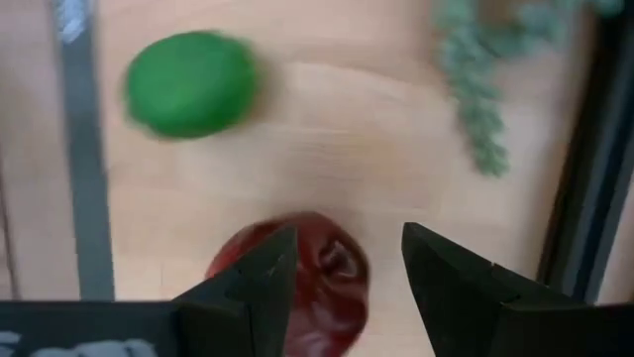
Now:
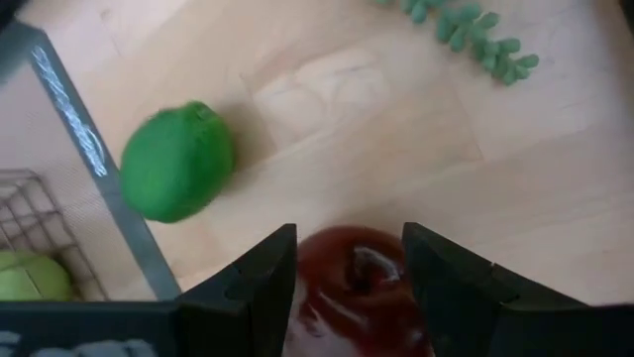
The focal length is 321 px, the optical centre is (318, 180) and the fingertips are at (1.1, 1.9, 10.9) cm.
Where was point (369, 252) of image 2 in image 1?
[343, 250]
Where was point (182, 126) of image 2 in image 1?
[226, 61]
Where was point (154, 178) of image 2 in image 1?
[179, 95]
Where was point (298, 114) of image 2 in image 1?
[321, 103]
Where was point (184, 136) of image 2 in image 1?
[226, 72]
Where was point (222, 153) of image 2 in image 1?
[243, 102]
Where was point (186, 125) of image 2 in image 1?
[231, 62]
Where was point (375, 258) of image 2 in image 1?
[345, 256]
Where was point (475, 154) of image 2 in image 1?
[435, 208]
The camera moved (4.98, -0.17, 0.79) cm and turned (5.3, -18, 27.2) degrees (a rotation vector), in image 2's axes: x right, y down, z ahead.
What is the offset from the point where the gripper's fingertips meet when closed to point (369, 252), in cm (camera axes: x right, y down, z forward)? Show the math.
Match in image 1: (343, 250)
Lens distortion: small
Without the rotation = (343, 250) rotated by (-5.3, 18, -27.2) degrees = (490, 242)
Disparity in x = 490 − 369 = 121 px
Pixels from centre = 490 − 318 = 172 px
Depth = (focal length × move right − pixels from centre × move ahead) / disparity = (321 × 4.98 − 172 × 0.79) / 121 = (1598.58 − 135.88) / 121 = 1462.7 / 121 = 12.1 cm
Right of the camera = (x − centre x) × depth / focal length = (369 − 318) × 12.1 / 321 = 1.9 cm
Down from the camera = (y − centre y) × depth / focal length = (252 − 180) × 12.1 / 321 = 2.7 cm
From the fingertips = (right, down, depth) − fingertips = (1.9, 2.7, 12.1) − (1.1, 1.9, 10.9) = (0.8, 0.8, 1.2) cm
Is that point where the fingertips would close? maybe
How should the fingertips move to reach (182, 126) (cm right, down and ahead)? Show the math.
Match in image 1: (226, 61)
Lens distortion: small
Without the rotation = (226, 61) rotated by (-5.3, 18, -27.2) degrees = (293, 127)
Disparity in x = 293 − 182 = 111 px
Pixels from centre = 293 − 318 = -25 px
Depth = (focal length × move right − pixels from centre × move ahead) / disparity = (321 × 4.98 − (-25) × 0.79) / 111 = (1598.58 − (-19.75)) / 111 = 1618.33 / 111 = 14.6 cm
Right of the camera = (x − centre x) × depth / focal length = (182 − 318) × 14.6 / 321 = -6.2 cm
Down from the camera = (y − centre y) × depth / focal length = (126 − 180) × 14.6 / 321 = -2.5 cm
From the fingertips = (right, down, depth) − fingertips = (-6.2, -2.5, 14.6) − (1.1, 1.9, 10.9) = (-7.3, -4.4, 3.7) cm
Is that point where the fingertips would close? no
